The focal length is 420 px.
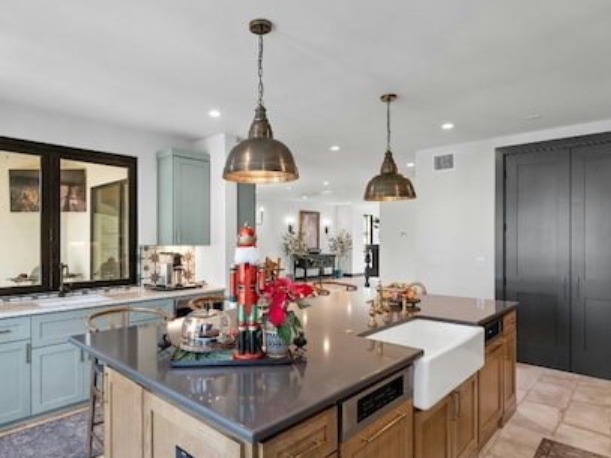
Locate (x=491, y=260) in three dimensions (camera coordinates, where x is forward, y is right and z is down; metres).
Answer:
(5.19, 2.17, 0.38)

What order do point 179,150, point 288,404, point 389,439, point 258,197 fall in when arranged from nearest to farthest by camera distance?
point 288,404, point 389,439, point 179,150, point 258,197

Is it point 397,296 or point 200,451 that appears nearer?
point 200,451

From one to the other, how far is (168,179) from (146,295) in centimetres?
124

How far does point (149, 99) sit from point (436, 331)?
9.26 feet

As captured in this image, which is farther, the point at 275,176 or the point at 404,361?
the point at 275,176

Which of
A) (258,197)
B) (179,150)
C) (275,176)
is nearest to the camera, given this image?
(275,176)

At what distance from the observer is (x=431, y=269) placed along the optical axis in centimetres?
567

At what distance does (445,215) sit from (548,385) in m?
2.18

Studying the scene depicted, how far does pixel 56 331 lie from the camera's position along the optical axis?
10.2 feet

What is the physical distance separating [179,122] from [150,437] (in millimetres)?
3236

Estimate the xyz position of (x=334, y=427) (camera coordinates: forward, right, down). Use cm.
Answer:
(140, 9, 66)

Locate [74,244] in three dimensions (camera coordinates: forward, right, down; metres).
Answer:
(3.83, -2.25, 0.15)

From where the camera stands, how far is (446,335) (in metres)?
2.68

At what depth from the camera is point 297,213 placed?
42.2 feet

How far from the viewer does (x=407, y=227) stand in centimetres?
796

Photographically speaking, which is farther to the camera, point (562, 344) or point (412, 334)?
point (562, 344)

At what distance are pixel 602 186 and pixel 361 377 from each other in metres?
4.20

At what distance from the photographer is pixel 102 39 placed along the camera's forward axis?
2.35 metres

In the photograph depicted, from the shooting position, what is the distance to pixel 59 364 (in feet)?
10.2

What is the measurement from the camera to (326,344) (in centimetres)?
199

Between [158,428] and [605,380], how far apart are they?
4683 mm

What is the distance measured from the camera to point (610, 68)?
3.12 metres
